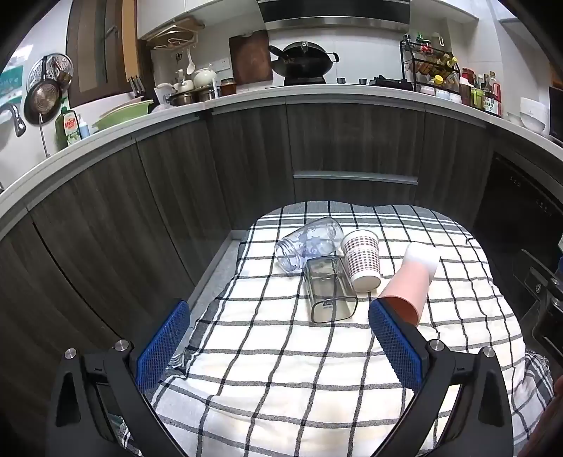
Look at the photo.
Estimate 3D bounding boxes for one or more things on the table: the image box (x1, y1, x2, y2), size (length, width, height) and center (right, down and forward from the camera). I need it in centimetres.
patterned paper cup: [341, 230, 381, 293]; [8.7, 6.4, 6.4]; [13.6, 6.0, 34.7] cm

